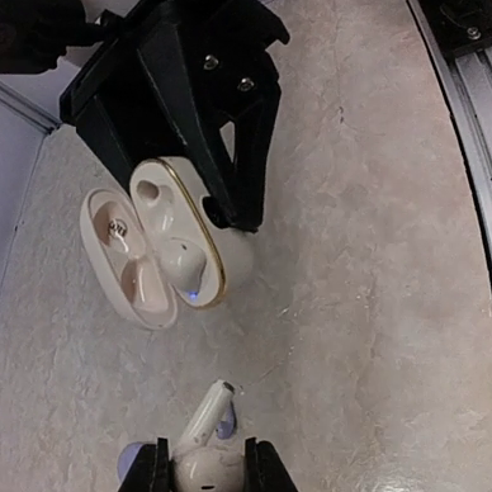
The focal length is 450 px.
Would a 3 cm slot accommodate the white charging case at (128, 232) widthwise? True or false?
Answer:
false
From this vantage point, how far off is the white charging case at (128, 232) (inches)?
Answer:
~6.1 in
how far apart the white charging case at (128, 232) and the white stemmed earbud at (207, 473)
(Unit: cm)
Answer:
~9.0 cm
